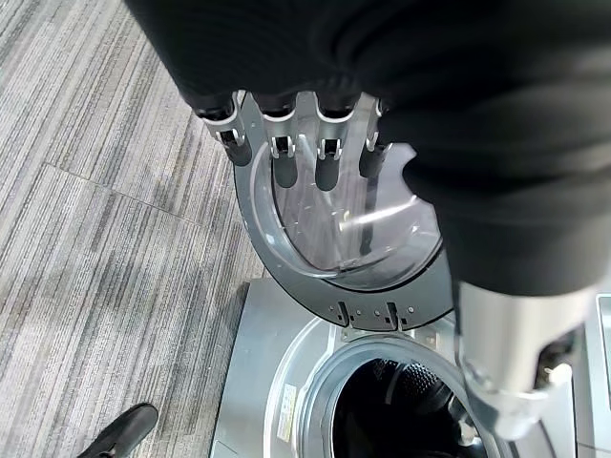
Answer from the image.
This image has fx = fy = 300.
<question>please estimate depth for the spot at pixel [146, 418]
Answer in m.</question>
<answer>0.555</answer>
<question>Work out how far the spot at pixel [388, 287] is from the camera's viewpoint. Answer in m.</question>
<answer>0.423</answer>
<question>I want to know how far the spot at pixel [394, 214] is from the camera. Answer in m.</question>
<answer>0.392</answer>
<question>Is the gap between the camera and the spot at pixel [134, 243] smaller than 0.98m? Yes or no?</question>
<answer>yes</answer>
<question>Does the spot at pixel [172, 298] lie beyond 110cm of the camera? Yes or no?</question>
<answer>no</answer>
